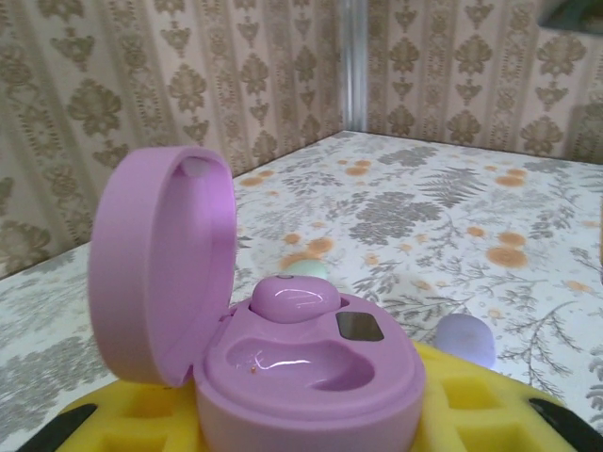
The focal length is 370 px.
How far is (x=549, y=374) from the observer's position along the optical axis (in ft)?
0.863

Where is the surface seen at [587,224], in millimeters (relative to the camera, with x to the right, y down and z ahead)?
(336, -2, 432)

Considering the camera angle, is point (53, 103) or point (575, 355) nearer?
point (575, 355)

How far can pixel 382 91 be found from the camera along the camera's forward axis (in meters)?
0.832

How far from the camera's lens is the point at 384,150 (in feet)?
2.384

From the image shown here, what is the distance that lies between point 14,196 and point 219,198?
18.38 inches

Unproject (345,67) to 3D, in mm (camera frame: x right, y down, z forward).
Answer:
(93, -364, 834)

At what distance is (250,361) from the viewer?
0.210 ft

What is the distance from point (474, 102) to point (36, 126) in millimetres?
723

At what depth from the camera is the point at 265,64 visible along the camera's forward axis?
0.664 m

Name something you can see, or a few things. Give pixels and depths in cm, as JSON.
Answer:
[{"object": "open purple egg-shaped charging case", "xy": [311, 377], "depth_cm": 6.2}]

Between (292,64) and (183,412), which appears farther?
(292,64)

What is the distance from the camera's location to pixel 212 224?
3.69 inches

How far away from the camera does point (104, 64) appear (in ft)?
1.524

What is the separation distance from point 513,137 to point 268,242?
542mm

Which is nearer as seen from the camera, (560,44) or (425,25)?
(560,44)

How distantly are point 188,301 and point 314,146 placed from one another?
72.7 cm

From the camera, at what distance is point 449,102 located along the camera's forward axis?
0.749m
